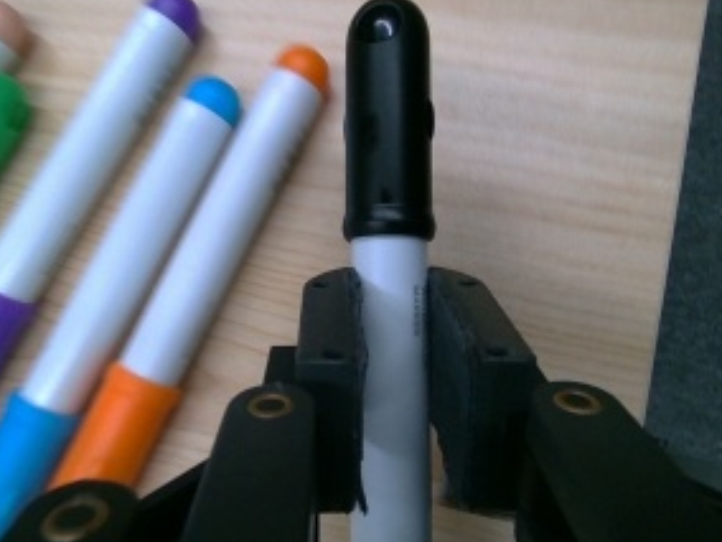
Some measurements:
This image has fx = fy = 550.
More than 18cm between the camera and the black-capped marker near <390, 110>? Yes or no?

No.

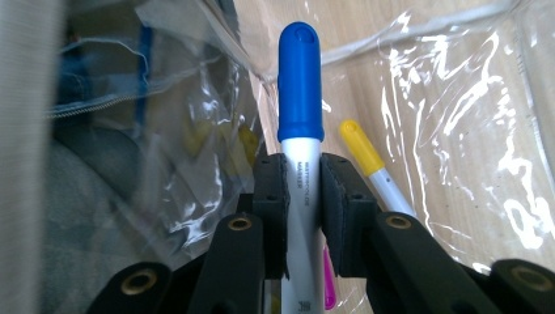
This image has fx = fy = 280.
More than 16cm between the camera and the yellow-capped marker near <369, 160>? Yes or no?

Yes.

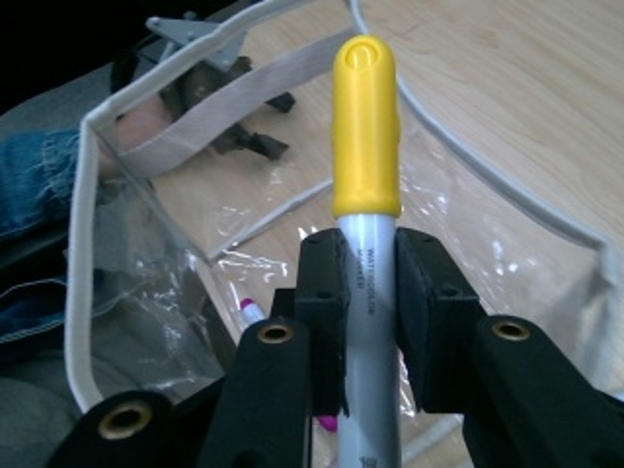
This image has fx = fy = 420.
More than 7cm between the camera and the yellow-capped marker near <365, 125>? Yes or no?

Yes.

